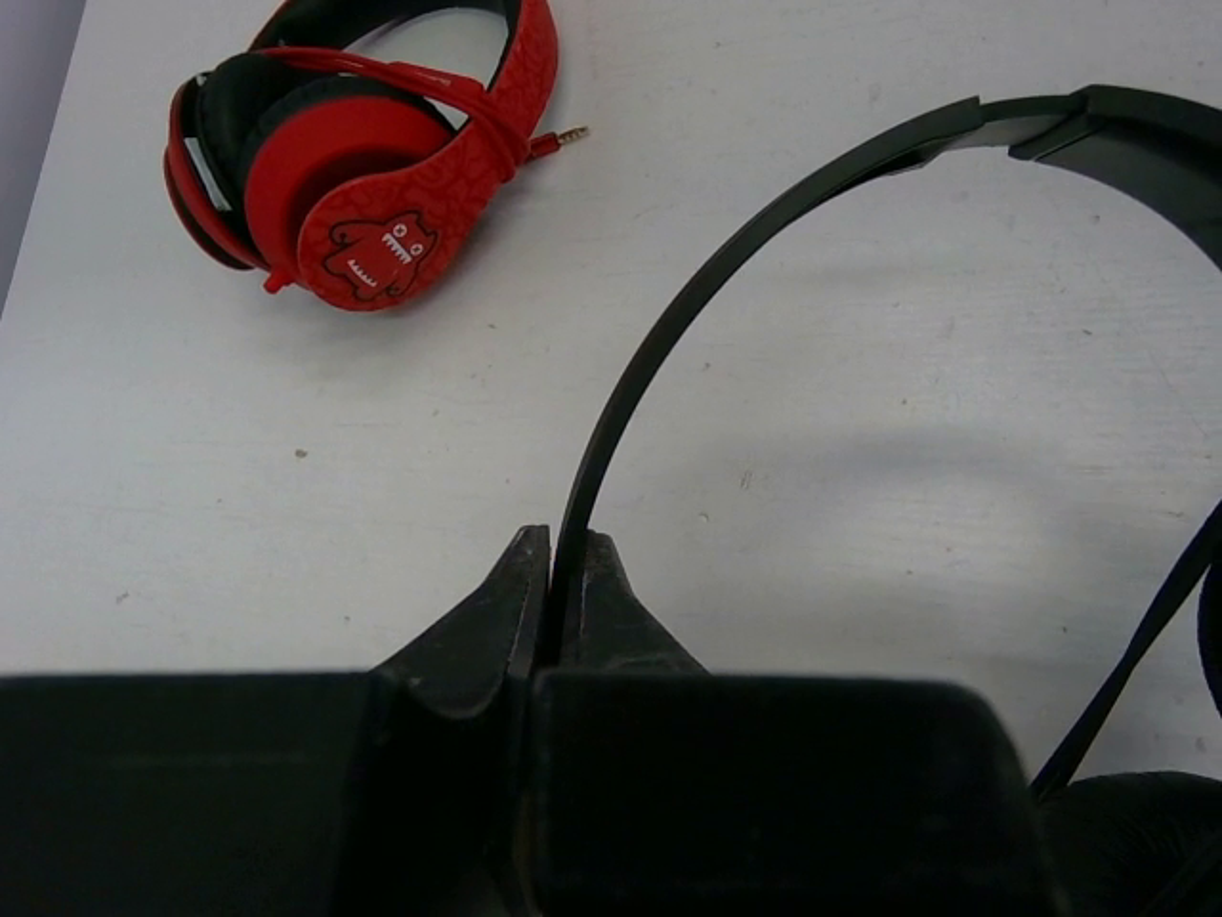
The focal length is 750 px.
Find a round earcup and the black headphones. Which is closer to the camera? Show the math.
Round earcup: at (340, 128), depth: about 26.0 cm
Black headphones: at (1135, 839), depth: about 13.6 cm
Comparison: 13.6 < 26.0
Closer to the camera: black headphones
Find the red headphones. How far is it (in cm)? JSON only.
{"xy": [316, 167], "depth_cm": 26.0}
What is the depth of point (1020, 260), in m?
0.244
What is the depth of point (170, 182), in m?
0.297
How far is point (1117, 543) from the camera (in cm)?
21.8
